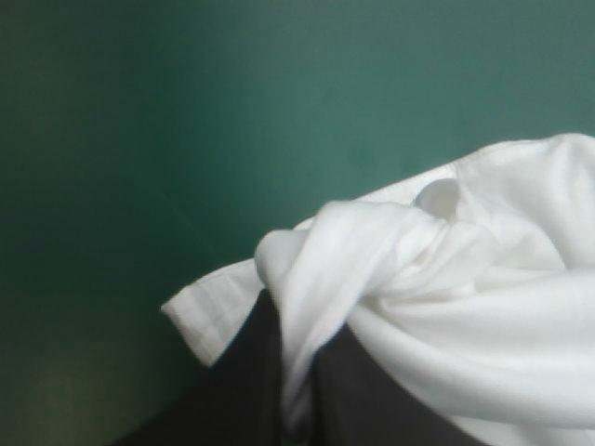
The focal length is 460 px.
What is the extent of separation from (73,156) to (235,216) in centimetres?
7.8

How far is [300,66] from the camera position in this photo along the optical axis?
21.8 centimetres

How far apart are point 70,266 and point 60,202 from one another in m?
0.03

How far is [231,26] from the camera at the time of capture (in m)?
0.22

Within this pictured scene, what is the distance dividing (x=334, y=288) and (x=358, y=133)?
118mm

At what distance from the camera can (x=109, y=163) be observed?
8.25 inches

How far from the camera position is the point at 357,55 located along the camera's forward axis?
21.9 cm

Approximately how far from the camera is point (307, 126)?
0.701 feet

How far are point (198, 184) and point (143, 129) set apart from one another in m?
0.04

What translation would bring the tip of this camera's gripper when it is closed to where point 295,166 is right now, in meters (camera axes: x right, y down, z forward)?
(-0.001, -0.047, 0.091)

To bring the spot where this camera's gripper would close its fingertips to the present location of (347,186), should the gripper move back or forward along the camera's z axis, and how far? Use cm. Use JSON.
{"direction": "forward", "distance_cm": 9.0}

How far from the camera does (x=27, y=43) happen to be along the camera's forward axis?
216 mm

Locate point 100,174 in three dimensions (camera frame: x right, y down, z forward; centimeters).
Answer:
(-8.7, -1.2, 20.9)

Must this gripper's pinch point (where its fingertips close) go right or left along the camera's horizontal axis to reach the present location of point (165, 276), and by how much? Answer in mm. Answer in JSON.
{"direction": "left", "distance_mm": 58}

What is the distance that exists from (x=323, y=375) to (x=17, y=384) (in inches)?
6.83

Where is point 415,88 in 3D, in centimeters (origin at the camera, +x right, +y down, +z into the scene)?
(5.7, -5.2, 21.7)

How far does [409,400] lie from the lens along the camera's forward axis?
0.07m

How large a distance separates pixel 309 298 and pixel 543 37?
0.19 m

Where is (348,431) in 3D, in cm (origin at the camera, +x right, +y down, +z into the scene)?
(0.7, 3.0, 6.1)

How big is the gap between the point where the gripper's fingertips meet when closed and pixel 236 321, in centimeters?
7.4

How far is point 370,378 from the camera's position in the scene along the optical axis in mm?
76

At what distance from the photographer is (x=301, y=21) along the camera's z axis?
221 mm
